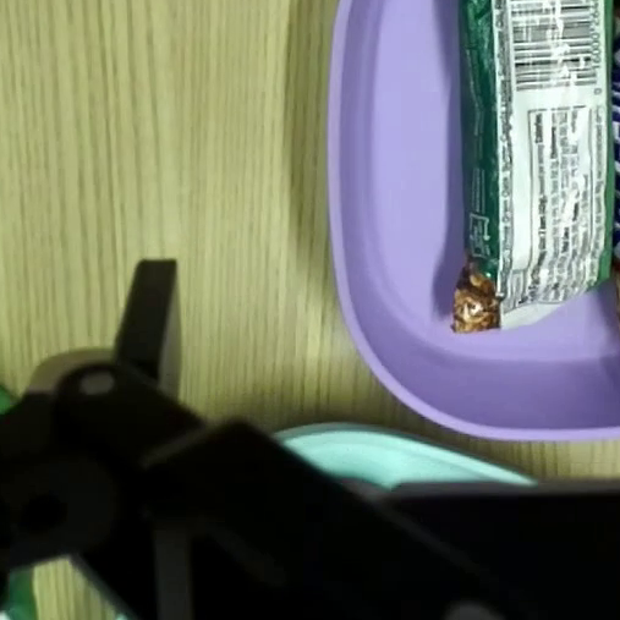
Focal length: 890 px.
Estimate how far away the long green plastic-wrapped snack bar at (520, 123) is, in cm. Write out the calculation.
Actual size ≈ 4.2 cm
Endpoints: (462, 126), (608, 121)
Apparent size = √((608 − 462)² + (126 − 121)²) = 146 px
Depth = focal length × actual size / apparent size = 890 × 4.2 / 146 = 25.6 cm
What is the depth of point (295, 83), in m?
0.282
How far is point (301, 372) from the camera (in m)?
0.301
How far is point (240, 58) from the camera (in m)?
0.278
